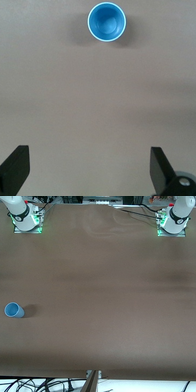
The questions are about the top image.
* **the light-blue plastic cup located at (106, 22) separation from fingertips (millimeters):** 406
